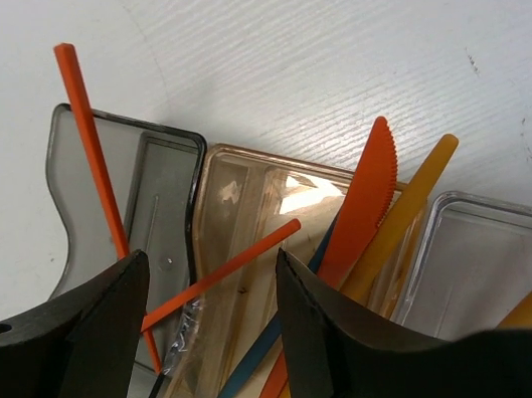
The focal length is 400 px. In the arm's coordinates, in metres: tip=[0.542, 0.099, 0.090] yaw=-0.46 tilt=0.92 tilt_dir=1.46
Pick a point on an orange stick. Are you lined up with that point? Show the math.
Orange stick: pixel (292, 226)
Going straight down, the gripper lands at: (223, 257)
Offset right in the picture ~ 0.032 m
Offset up in the picture ~ 0.014 m
Picture right, in the arm's axes = (cos(yaw), sin(yaw)) = (cos(-0.46), sin(-0.46)) = (0.896, -0.444)
Picture up, in the arm's axes = (-sin(yaw), cos(yaw)) = (0.444, 0.896)
Move = offset right * picture right + offset up * picture up = 0.032 * (0.896, -0.444) + 0.014 * (0.444, 0.896) = (0.035, -0.002) m
New position = tip + move = (0.542, 0.099) + (0.035, -0.002) = (0.577, 0.097) m
Distance to move = sqrt(0.035**2 + (-0.002)**2) = 0.035 m
Lined up (within 0.02 m)? 0.035 >= 0.02, so no
